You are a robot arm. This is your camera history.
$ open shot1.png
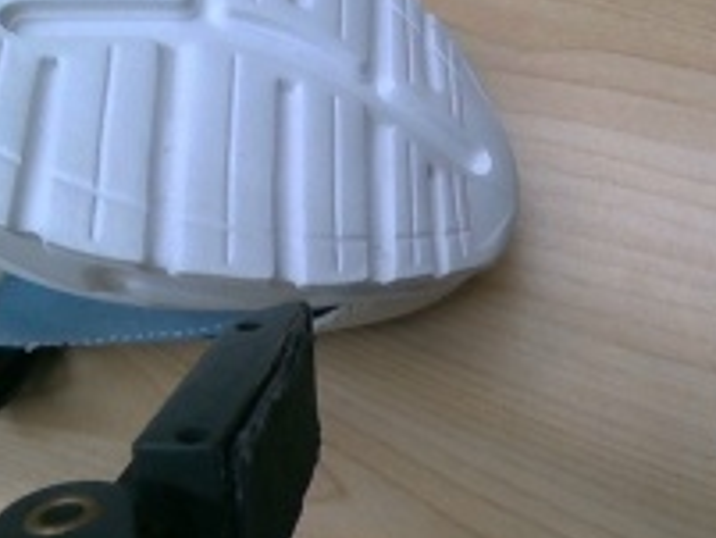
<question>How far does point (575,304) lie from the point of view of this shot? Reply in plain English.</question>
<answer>From the lens, point (575,304) is about 7 inches away.</answer>
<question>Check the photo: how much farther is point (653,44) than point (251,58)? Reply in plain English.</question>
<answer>Seen from the camera, point (653,44) lies further off than point (251,58) by about 2 inches.</answer>
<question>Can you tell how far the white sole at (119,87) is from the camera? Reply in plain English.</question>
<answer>From the lens, the white sole at (119,87) is about 5 inches away.</answer>
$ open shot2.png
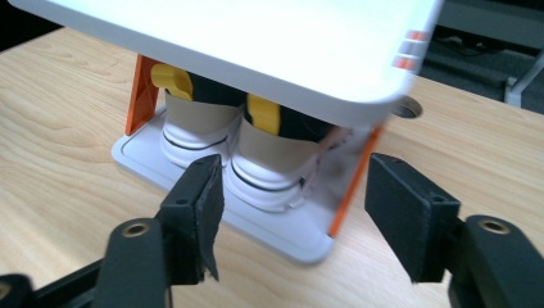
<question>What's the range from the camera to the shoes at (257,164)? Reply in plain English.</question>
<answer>The camera is separated from the shoes at (257,164) by 9 inches.</answer>
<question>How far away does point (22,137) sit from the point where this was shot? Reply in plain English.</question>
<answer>Point (22,137) lies at roughly 12 inches from the camera.</answer>
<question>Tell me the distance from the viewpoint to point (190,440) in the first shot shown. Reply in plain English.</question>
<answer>The picture puts point (190,440) in the first shot shown at a depth of 3 inches.</answer>
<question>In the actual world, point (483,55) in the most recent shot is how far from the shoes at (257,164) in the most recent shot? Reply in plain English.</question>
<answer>As the crow flies, point (483,55) in the most recent shot to the shoes at (257,164) in the most recent shot is 87 inches.</answer>
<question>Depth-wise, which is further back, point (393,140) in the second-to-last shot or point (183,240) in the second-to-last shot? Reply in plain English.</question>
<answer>Between point (393,140) in the second-to-last shot and point (183,240) in the second-to-last shot, the object deeper in the scene is point (393,140) in the second-to-last shot.</answer>
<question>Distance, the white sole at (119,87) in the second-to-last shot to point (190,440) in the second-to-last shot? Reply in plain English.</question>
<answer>A straight line from the white sole at (119,87) in the second-to-last shot to point (190,440) in the second-to-last shot would be 3 inches long.</answer>
